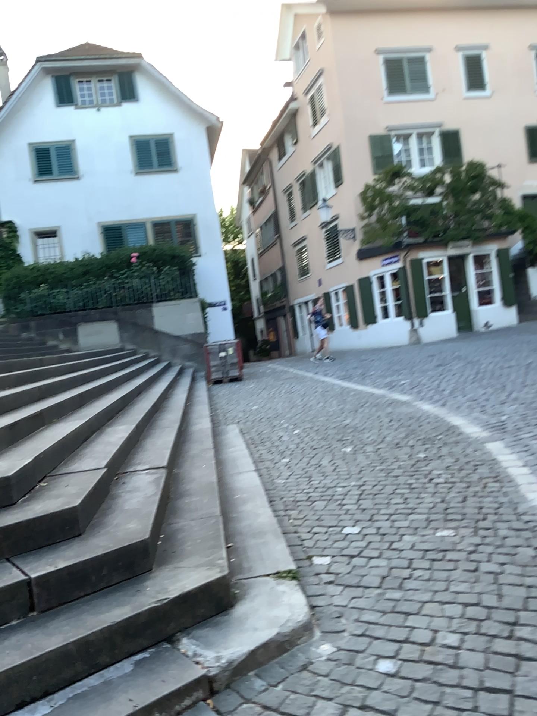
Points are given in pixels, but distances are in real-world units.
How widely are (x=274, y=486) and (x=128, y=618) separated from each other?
230 cm

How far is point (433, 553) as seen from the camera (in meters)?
2.95

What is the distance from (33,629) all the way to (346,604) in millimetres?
1247

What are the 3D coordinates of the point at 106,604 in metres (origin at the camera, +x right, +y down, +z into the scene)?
(-0.62, 0.98, 2.30)

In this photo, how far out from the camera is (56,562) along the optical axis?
94.1 inches

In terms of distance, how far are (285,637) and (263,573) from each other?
1.71 ft

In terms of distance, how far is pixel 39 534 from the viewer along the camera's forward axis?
2664mm

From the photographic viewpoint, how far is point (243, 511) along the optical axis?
12.3ft

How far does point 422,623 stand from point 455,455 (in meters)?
2.51

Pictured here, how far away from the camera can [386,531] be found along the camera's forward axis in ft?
10.9

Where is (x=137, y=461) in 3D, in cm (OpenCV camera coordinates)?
(-89, 76, 405)

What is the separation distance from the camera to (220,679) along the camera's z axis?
2049 millimetres

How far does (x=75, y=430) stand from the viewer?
14.2 ft

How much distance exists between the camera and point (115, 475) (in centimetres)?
364

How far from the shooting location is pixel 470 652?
83.3 inches

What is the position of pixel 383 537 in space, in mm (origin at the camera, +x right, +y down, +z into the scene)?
(631, 1016, 3234)
